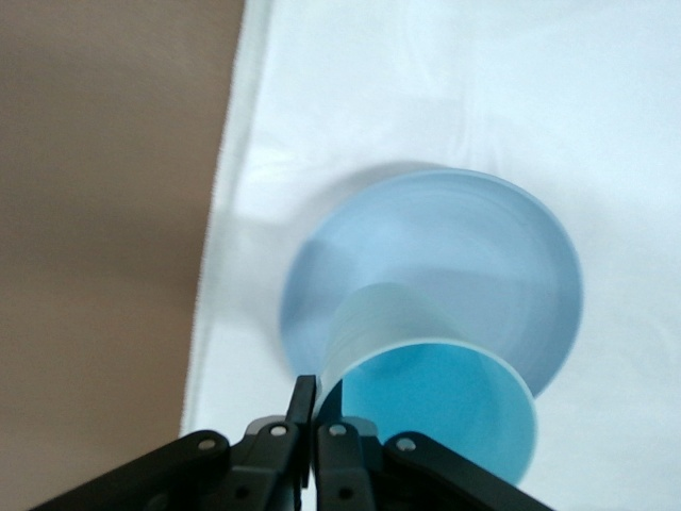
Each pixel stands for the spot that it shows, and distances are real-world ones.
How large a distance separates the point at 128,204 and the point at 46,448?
217 millimetres

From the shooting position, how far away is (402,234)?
0.267 metres

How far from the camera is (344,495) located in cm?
8.5

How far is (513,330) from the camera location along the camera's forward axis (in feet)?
0.954

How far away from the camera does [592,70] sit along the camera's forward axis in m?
0.241

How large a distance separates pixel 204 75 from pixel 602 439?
1.318 feet

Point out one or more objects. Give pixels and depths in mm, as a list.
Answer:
- blue cup (426, 395): 231 mm
- blue plate (468, 245): 271 mm

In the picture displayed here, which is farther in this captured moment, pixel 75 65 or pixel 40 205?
pixel 40 205

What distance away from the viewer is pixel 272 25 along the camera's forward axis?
0.229 meters

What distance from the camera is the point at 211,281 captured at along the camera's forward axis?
0.280 metres

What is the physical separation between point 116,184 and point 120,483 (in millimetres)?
213

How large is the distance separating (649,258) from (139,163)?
0.345 meters

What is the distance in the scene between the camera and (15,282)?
27.8cm

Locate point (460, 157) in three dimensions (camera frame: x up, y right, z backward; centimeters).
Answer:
(6.4, 7.2, -25.6)

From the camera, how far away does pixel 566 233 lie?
0.266 meters

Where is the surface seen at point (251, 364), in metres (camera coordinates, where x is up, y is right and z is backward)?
(-0.077, -0.068, -0.302)

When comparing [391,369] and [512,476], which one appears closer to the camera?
[512,476]
